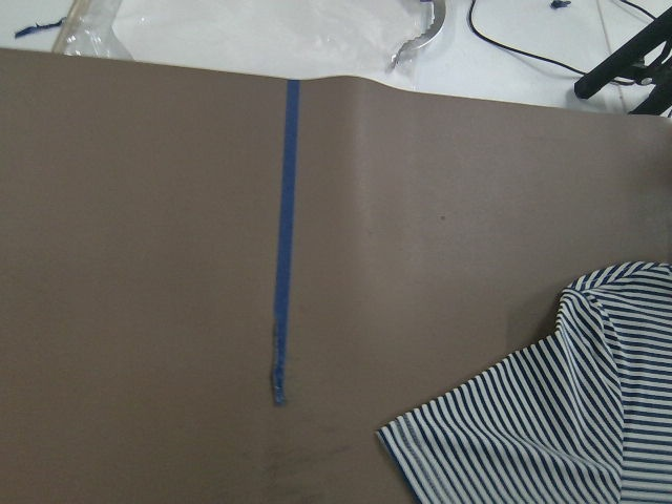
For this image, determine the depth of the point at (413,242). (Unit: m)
around 0.333 m
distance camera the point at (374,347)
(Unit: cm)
around 30.2 cm
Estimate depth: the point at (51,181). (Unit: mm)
around 310 mm
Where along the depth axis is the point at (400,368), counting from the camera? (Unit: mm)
around 300 mm
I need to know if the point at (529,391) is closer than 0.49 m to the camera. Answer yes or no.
yes
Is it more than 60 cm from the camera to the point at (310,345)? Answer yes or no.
no
